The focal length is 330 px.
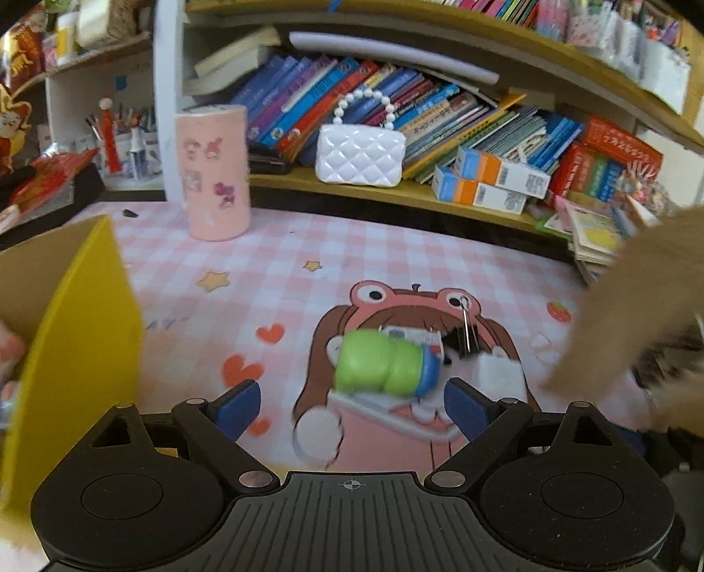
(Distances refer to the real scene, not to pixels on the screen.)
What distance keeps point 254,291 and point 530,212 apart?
43.9 cm

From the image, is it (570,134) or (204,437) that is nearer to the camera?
(204,437)

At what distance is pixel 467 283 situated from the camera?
0.375 metres

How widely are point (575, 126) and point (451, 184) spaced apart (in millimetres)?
263

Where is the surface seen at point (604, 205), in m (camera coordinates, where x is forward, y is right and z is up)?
(0.511, 0.517, 0.203)

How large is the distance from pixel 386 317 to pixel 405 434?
0.122 m

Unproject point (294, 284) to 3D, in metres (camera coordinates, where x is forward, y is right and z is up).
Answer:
(0.337, -0.062, 0.020)

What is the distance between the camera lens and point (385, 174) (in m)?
0.446

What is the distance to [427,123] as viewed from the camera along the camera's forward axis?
0.442m

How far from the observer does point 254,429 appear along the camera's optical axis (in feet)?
0.688

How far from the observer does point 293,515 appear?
49 mm

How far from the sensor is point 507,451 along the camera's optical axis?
7.1 cm

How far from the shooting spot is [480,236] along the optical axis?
18.89 inches

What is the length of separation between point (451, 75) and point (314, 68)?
206 millimetres

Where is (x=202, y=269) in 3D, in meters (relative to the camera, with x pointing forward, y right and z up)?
(0.339, -0.169, 0.038)

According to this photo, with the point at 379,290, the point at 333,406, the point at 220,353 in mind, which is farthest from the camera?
the point at 379,290

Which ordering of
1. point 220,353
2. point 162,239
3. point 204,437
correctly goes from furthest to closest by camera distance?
point 162,239, point 220,353, point 204,437

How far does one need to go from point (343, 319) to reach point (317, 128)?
0.313 m

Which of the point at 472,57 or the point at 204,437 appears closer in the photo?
the point at 204,437

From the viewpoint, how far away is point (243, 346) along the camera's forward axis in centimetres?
26.5

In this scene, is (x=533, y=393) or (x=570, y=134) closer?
(x=533, y=393)

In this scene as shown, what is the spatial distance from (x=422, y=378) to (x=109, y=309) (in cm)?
22.7

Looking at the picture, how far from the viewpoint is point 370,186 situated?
46.3cm
